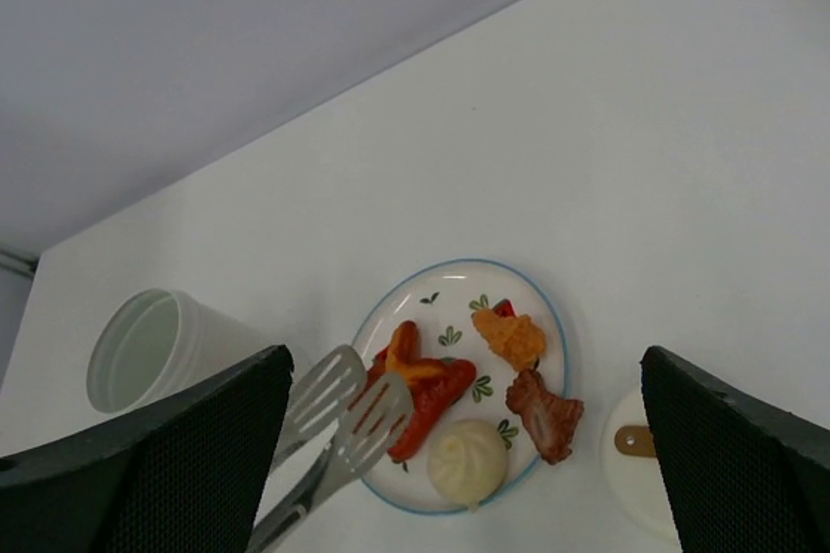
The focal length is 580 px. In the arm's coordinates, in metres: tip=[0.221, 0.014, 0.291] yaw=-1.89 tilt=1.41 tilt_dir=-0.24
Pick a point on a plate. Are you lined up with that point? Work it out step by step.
Plate: at (457, 292)
Going straight down, the gripper lands at: (664, 500)
Gap right in the image ≈ -0.146 m
Gap up in the image ≈ 0.179 m
Image right, in the arm's axes = (cos(yaw), sin(yaw)) = (cos(-1.89), sin(-1.89)) = (-0.314, -0.949)
Image up, in the arm's axes = (-sin(yaw), cos(yaw)) = (0.949, -0.314)
Move = gap right × image right + gap up × image up = -0.146 × (-0.314, -0.949) + 0.179 × (0.949, -0.314) = (0.216, 0.082) m
New position = tip + move = (0.221, 0.014) + (0.216, 0.082) = (0.437, 0.096) m
Distance to move = √(0.216² + 0.082²) = 0.231 m
Lined up (within 0.02 m)? 0.231 ≥ 0.02, so no
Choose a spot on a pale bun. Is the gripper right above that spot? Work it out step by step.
Pale bun: at (469, 461)
Going straight down, the gripper lands at: (664, 500)
Gap right in the image ≈ -0.118 m
Gap up in the image ≈ 0.027 m
Image right, in the arm's axes = (cos(yaw), sin(yaw)) = (cos(-1.89), sin(-1.89)) = (-0.314, -0.949)
Image up, in the arm's axes = (-sin(yaw), cos(yaw)) = (0.949, -0.314)
Move = gap right × image right + gap up × image up = -0.118 × (-0.314, -0.949) + 0.027 × (0.949, -0.314) = (0.063, 0.104) m
New position = tip + move = (0.221, 0.014) + (0.063, 0.104) = (0.284, 0.118) m
Distance to move = √(0.063² + 0.104²) = 0.122 m
Lined up (within 0.02 m)? 0.122 ≥ 0.02, so no
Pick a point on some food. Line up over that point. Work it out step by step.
Food: at (513, 336)
Going straight down, the gripper lands at: (664, 500)
Gap right in the image ≈ -0.081 m
Gap up in the image ≈ 0.112 m
Image right, in the arm's axes = (cos(yaw), sin(yaw)) = (cos(-1.89), sin(-1.89)) = (-0.314, -0.949)
Image up, in the arm's axes = (-sin(yaw), cos(yaw)) = (0.949, -0.314)
Move = gap right × image right + gap up × image up = -0.081 × (-0.314, -0.949) + 0.112 × (0.949, -0.314) = (0.132, 0.042) m
New position = tip + move = (0.221, 0.014) + (0.132, 0.042) = (0.353, 0.056) m
Distance to move = √(0.132² + 0.042²) = 0.139 m
Lined up already (within 0.02 m)? 0.139 ≥ 0.02, so no
